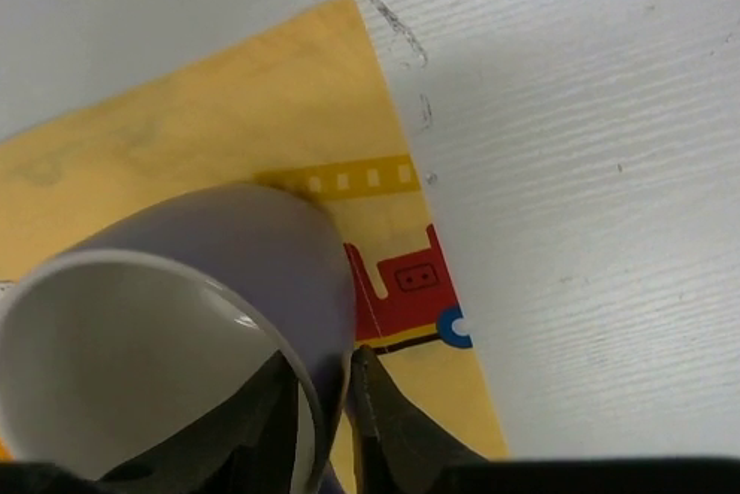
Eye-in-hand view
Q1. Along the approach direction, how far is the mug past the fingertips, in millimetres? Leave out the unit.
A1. 30

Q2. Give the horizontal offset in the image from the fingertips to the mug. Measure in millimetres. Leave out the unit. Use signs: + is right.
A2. -59

